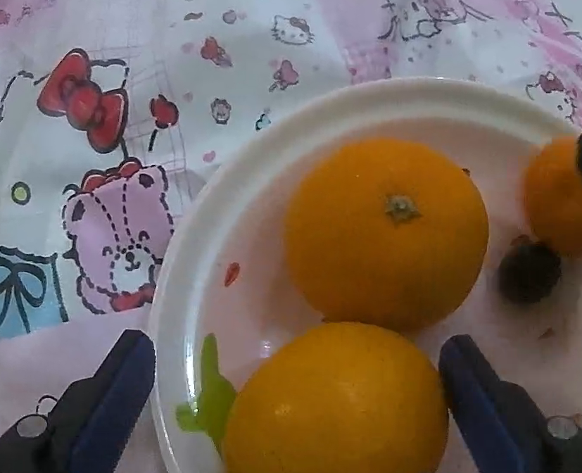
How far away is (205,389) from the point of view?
0.129 m

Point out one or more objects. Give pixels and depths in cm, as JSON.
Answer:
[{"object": "small dark fruit", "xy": [529, 271], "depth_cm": 14.1}, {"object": "white plate", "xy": [181, 280], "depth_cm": 13.5}]

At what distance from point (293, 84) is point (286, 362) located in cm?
11.1

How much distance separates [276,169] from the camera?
0.499 feet

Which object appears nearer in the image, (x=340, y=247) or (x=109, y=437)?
(x=109, y=437)

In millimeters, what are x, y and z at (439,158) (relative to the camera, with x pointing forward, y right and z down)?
(125, 45, -24)

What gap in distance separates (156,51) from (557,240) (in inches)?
7.03

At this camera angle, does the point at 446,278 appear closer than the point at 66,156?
Yes

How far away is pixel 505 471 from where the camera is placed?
6.8 cm

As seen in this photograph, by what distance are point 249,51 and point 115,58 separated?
0.209 ft

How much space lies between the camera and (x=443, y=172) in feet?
0.392

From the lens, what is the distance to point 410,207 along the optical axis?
111 mm

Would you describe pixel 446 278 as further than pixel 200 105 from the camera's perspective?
No

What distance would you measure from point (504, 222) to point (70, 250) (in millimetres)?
167

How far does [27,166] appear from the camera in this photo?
156mm

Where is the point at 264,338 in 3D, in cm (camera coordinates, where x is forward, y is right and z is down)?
(14.3, -0.9, 3.4)

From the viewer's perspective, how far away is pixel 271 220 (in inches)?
5.92

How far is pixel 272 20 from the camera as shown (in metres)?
0.170
